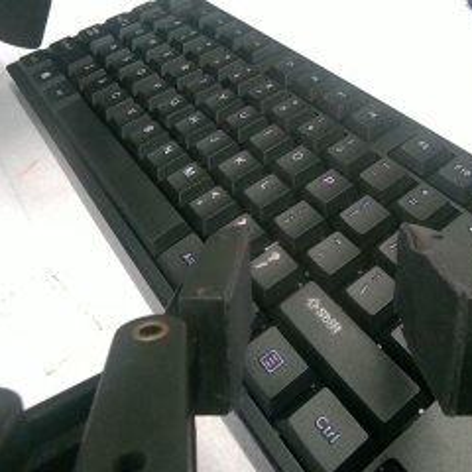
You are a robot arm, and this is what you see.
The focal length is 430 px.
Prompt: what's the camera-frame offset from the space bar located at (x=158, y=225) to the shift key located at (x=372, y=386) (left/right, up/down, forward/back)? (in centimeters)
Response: right 7.1 cm / down 4.5 cm / back 4.3 cm

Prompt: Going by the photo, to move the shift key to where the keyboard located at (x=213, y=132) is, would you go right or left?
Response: left

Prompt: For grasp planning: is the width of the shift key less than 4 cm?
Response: yes

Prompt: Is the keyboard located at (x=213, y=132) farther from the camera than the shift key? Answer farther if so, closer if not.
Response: farther

